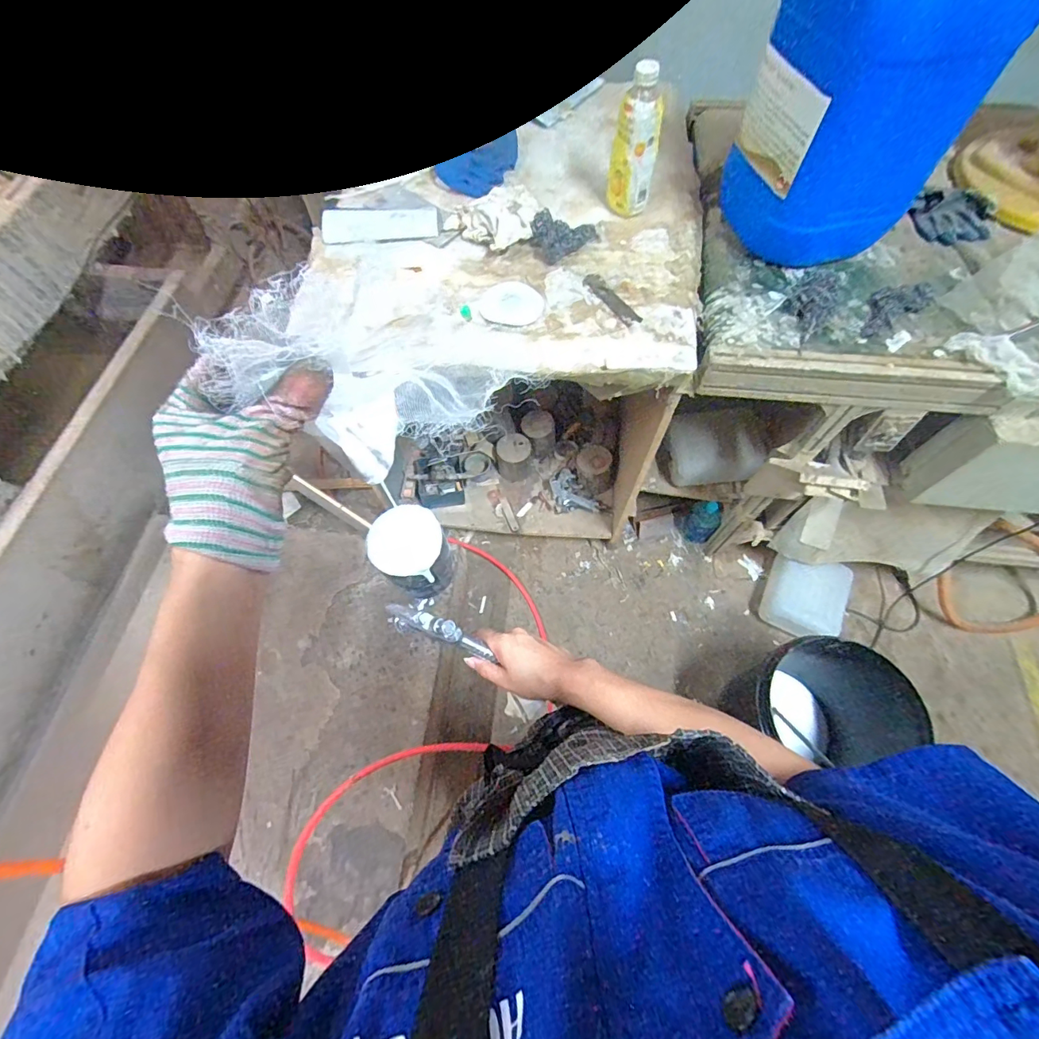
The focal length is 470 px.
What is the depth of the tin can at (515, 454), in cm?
151.4
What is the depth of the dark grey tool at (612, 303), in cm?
85.2
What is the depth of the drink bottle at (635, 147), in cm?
86.1
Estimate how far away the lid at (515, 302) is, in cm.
85.3
